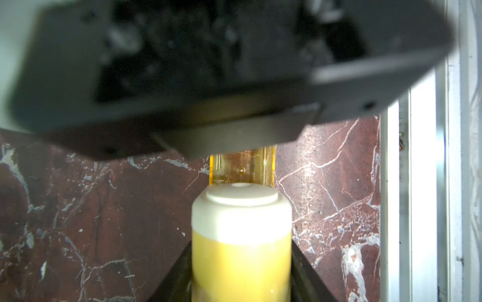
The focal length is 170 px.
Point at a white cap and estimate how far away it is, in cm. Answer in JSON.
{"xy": [241, 213], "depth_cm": 6.4}
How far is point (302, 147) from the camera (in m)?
0.15
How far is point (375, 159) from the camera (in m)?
0.14
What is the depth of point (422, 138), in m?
0.14
